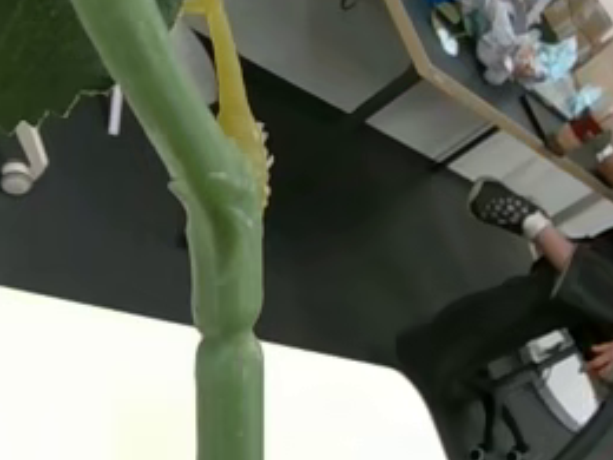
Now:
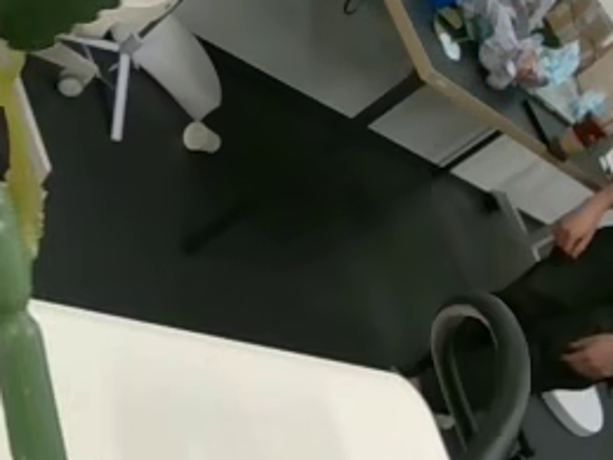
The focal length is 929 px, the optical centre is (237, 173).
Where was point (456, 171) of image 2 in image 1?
[453, 166]
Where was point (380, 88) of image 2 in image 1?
[378, 83]
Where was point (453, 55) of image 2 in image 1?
[451, 50]
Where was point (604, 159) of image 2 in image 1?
[601, 154]
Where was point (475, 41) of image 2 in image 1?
[472, 36]
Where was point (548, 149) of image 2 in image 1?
[545, 145]
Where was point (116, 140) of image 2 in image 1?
[114, 134]
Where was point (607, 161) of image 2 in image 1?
[603, 156]
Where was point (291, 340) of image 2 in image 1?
[288, 336]
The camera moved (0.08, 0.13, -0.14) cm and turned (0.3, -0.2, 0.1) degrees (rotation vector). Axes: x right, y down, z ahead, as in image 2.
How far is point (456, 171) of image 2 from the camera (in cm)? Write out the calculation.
Match in image 1: (453, 166)
Lens distortion: small
Without the rotation = (453, 166) rotated by (-0.3, 0.2, -0.1) degrees = (456, 170)
Disparity in y = 170 - 171 = -1 px, too small to triangulate
Depth by eye: about 380.4 cm
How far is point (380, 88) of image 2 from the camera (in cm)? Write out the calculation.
Match in image 1: (378, 83)
Lens distortion: small
Without the rotation = (378, 83) rotated by (-0.3, 0.2, -0.1) degrees = (381, 88)
Disparity in x = 381 - 380 = 1 px, too small to triangulate
Depth by eye: about 319.7 cm
